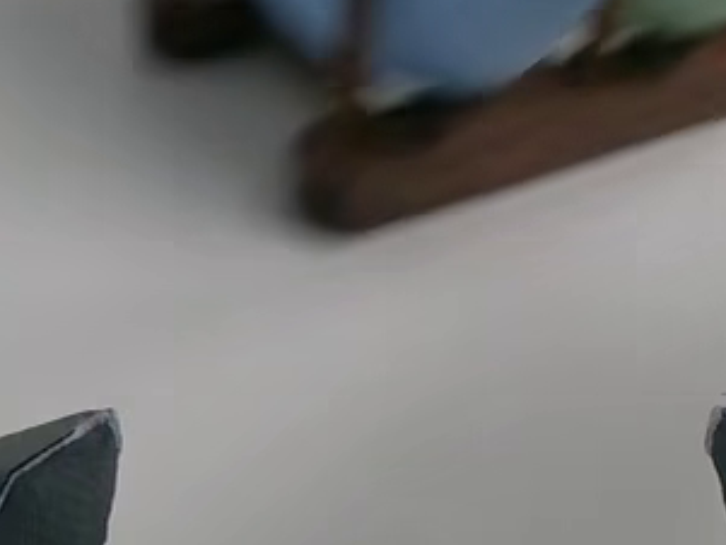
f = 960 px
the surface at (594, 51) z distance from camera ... 27.1 cm
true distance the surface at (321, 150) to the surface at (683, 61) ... 11.9 cm
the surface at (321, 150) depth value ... 23.0 cm
